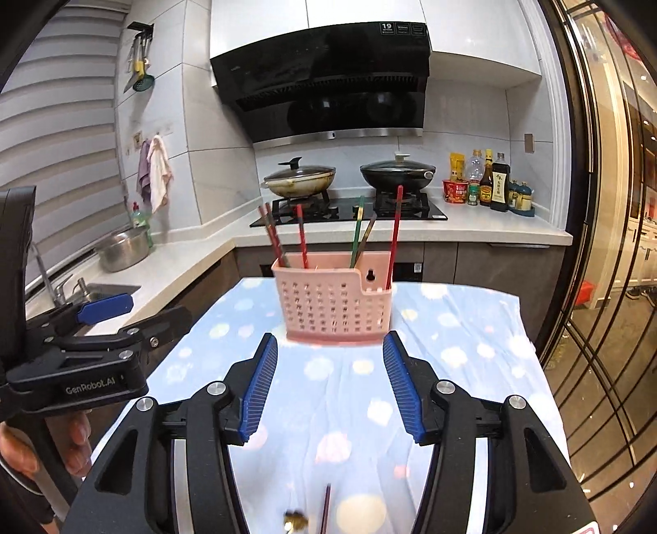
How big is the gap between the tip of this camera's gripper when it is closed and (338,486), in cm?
21.6

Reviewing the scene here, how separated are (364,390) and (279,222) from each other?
0.77m

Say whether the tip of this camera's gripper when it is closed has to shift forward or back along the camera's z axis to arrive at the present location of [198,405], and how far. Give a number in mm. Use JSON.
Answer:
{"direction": "back", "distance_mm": 64}

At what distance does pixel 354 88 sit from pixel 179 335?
1167 millimetres

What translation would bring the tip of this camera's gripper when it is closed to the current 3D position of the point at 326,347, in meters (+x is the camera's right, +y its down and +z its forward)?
(-0.007, 0.086, 0.299)

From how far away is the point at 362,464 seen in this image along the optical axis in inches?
9.29

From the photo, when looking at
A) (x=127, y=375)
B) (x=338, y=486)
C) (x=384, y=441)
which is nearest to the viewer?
(x=127, y=375)

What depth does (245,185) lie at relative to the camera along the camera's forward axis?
1231mm

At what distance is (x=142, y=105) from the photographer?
68.1 centimetres

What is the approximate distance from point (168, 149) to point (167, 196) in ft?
0.65

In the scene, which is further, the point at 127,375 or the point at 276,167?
the point at 276,167

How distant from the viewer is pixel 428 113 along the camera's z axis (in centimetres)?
105.1

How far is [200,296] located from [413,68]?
113.0 cm

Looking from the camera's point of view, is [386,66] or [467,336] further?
[386,66]

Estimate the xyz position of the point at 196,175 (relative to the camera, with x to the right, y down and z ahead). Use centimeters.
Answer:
(-52.0, -39.4, 84.0)

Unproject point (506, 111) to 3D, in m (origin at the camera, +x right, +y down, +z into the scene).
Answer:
(0.975, -0.910, 0.922)

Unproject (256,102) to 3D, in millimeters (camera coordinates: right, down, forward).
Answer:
(-346, -816, 956)

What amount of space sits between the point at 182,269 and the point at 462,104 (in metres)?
1.47

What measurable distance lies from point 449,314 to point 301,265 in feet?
1.00

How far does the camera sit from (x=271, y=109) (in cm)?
102.6

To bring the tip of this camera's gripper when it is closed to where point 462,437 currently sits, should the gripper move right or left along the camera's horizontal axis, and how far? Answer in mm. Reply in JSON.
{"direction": "right", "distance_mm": 36}

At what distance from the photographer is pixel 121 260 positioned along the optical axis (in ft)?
2.40

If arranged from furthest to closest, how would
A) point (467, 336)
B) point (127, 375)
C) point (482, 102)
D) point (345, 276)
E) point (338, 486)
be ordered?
point (482, 102)
point (467, 336)
point (345, 276)
point (338, 486)
point (127, 375)

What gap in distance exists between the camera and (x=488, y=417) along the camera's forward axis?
6.4 centimetres

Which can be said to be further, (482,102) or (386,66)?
(482,102)

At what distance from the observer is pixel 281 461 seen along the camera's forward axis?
24.5 centimetres

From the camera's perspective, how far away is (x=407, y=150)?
116.7cm
